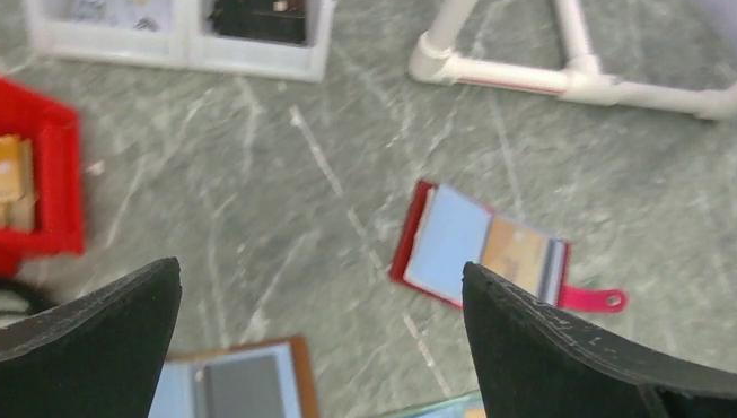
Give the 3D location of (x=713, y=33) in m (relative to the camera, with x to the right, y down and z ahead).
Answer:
(0.464, -0.236, 0.681)

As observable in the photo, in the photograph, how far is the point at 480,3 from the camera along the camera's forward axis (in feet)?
1.91

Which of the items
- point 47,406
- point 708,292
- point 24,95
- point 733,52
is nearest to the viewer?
point 47,406

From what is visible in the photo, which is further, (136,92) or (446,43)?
(446,43)

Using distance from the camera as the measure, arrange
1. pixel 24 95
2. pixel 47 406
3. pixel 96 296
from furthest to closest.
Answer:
pixel 24 95
pixel 96 296
pixel 47 406

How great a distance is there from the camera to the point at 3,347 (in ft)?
0.25

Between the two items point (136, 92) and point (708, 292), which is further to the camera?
point (708, 292)

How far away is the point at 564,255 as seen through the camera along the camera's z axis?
465mm

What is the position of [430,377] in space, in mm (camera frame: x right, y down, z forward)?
(50, 137, 396)

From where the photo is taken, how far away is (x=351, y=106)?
0.48m

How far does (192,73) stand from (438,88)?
0.808 ft

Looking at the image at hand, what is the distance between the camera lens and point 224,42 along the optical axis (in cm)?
41.0

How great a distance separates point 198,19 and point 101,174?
15.1cm

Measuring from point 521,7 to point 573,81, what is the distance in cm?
13.3

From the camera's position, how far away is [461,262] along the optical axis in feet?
1.41

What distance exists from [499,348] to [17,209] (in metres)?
0.37

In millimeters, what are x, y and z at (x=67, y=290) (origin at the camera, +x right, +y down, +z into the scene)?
(-224, 61, 347)

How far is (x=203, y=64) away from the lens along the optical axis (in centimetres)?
41.4

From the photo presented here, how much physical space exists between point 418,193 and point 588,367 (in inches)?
14.92

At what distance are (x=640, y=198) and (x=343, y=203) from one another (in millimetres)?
324

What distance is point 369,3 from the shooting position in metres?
0.54

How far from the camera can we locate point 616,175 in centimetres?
53.4
